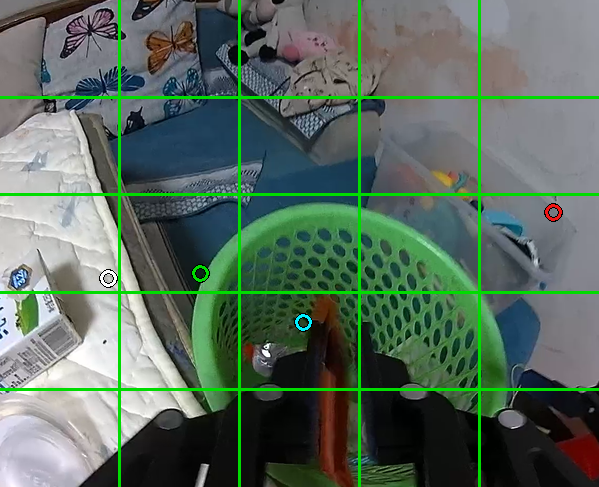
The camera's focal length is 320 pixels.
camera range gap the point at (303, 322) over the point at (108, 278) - 0.209 metres
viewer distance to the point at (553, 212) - 0.593 metres
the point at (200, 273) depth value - 0.603 metres
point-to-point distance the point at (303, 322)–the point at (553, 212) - 0.646 metres
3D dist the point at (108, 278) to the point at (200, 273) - 0.385 metres
